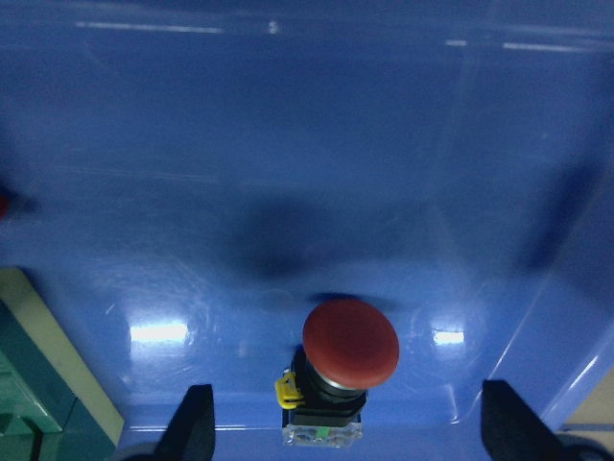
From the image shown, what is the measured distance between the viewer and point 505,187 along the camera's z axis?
15.7 centimetres

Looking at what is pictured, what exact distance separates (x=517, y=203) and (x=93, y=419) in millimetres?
212

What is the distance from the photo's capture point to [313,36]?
121 mm

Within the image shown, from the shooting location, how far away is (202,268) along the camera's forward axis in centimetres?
17.4

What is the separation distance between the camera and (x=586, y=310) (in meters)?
0.171

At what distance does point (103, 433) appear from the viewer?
0.222m

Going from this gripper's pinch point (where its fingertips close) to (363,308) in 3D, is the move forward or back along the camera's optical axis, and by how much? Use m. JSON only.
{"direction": "forward", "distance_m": 0.022}

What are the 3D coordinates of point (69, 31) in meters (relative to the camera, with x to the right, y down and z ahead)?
(-0.063, -0.053, 0.117)

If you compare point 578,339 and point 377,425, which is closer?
point 578,339

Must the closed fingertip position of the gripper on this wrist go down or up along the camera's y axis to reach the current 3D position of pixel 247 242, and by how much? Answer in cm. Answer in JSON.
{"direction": "up", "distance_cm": 5.4}

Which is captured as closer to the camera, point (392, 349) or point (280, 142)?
point (280, 142)

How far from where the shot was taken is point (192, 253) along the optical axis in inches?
6.65

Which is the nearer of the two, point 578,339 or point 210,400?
point 210,400

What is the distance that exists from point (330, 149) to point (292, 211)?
2.8 cm

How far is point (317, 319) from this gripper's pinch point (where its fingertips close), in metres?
0.029

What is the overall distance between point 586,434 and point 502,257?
7.65 inches

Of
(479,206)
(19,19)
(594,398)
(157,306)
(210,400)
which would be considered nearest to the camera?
(19,19)

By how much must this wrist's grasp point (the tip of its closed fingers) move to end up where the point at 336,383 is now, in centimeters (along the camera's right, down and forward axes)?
(-0.3, -0.2, 0.3)

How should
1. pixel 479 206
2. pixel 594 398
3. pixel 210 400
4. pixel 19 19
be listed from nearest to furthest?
pixel 19 19 → pixel 210 400 → pixel 479 206 → pixel 594 398

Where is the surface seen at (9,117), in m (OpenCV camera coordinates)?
(-0.089, -0.034, 0.131)

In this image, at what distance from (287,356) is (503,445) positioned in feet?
0.359

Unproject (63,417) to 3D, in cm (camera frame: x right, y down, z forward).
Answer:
(-10.6, 8.0, 19.1)

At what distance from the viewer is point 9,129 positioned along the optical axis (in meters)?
0.133

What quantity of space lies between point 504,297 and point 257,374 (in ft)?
0.402

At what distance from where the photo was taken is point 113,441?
0.760ft

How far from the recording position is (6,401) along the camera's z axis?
0.173m

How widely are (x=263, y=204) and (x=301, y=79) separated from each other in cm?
4.6
